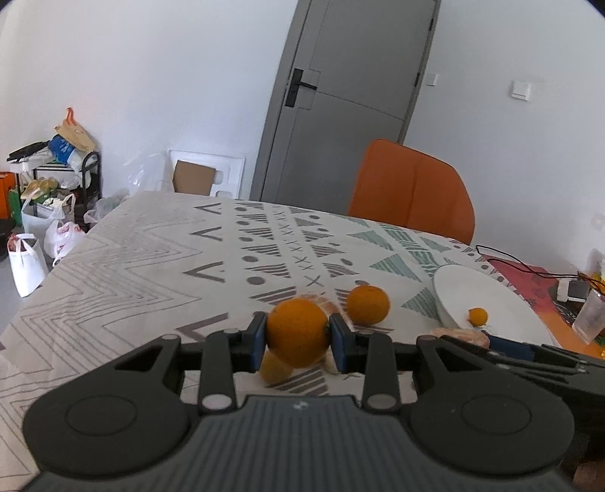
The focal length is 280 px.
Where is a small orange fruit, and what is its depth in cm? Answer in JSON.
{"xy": [368, 304], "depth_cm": 25.8}
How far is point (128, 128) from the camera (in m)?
1.304
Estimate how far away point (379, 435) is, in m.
0.048
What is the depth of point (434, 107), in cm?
135.1
